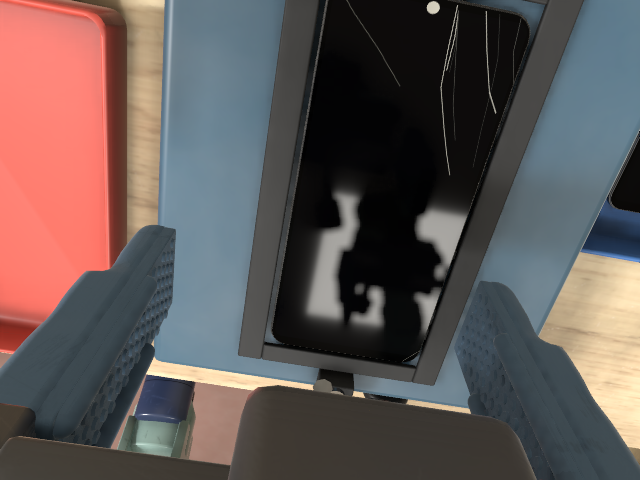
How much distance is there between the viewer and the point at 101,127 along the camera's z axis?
0.254m

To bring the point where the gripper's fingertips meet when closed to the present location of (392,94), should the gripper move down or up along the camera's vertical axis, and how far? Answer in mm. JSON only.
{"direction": "up", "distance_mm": 71}

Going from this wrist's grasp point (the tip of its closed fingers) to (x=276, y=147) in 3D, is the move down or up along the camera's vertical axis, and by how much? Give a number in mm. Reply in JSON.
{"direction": "up", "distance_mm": 53}

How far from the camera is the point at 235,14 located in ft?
0.577

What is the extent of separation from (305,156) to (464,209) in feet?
0.228

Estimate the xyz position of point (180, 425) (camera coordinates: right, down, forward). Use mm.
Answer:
(-193, 256, 675)

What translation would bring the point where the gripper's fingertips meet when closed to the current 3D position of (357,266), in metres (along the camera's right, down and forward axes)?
(0.016, -0.005, 0.060)

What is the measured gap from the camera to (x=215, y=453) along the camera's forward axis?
1632 millimetres

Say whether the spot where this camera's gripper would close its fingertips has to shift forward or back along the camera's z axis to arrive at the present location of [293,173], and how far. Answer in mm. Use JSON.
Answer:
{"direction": "forward", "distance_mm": 46}

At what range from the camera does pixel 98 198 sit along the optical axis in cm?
27.2

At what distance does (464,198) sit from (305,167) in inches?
2.62

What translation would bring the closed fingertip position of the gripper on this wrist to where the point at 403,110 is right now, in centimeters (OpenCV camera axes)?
(3.1, -6.6, 2.8)

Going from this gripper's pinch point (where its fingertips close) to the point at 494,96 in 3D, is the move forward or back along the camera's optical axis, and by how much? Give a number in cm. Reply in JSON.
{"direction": "forward", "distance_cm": 2.5}

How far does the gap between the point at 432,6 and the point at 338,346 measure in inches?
5.99

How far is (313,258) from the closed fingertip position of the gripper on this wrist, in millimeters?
59

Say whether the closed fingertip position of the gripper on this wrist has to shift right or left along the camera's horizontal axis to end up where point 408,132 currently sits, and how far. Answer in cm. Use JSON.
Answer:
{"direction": "right", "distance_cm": 3.3}

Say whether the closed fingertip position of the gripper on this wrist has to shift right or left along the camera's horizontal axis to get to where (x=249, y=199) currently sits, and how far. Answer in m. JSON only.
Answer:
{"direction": "left", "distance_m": 0.031}

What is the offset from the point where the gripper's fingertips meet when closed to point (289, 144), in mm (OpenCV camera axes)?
(-13, -54, 37)

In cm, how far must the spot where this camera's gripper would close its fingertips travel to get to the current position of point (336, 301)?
7.0

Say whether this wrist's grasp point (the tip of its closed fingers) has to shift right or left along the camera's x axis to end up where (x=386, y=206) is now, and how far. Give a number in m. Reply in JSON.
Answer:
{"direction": "right", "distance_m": 0.027}
